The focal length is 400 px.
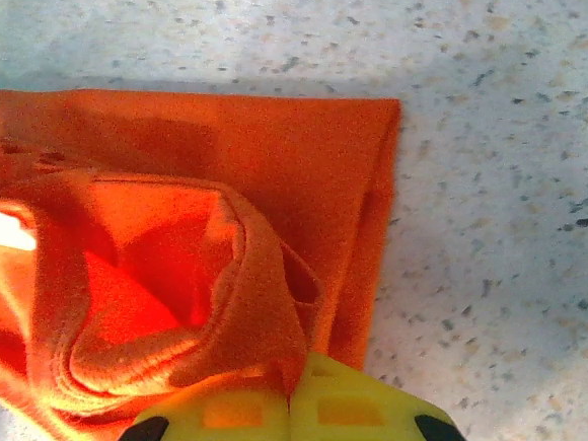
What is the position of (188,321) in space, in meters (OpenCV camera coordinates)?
(-0.029, 0.027, 0.106)

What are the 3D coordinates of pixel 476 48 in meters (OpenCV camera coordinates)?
(0.051, -0.048, 0.111)

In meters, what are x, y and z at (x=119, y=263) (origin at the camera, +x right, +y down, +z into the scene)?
(-0.049, 0.012, 0.110)

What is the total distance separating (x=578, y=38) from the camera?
0.10 meters

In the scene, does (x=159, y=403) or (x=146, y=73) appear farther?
(x=146, y=73)

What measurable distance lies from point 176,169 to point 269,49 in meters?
0.06

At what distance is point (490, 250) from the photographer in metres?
0.11

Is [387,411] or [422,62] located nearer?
[387,411]

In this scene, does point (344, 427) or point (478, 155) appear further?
point (478, 155)

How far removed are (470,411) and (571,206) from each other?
6.1 cm

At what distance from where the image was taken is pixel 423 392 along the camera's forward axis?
118mm

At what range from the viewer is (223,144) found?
5.69 inches

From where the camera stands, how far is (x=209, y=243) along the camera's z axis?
0.10 meters

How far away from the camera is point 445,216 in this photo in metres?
0.12

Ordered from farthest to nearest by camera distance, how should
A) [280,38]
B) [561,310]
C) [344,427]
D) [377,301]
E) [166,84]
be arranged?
[166,84]
[280,38]
[377,301]
[561,310]
[344,427]

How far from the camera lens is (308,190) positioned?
0.13m

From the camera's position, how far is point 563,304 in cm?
10.0

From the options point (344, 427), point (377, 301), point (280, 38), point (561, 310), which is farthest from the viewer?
point (280, 38)

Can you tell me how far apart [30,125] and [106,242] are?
0.14 metres

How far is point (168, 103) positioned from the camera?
16.3cm

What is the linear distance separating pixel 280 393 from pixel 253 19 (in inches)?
5.38

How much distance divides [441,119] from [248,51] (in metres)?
0.08

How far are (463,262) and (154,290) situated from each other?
0.285ft
